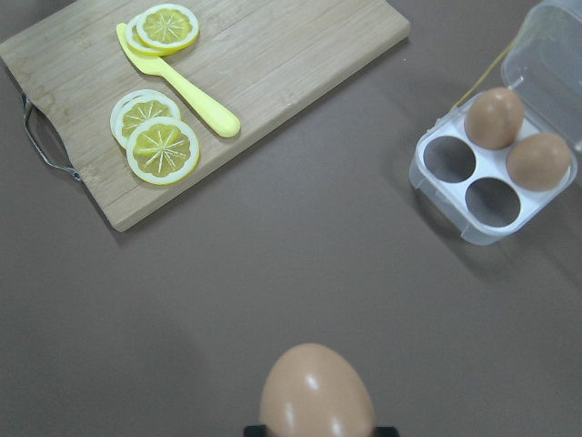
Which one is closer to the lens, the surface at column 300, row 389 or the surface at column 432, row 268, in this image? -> The surface at column 300, row 389
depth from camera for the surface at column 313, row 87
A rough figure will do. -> 39 cm
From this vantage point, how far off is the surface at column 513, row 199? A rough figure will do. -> 34 cm
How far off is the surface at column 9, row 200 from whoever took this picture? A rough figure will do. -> 37 cm
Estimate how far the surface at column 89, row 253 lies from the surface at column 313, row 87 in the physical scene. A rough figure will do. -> 24 cm
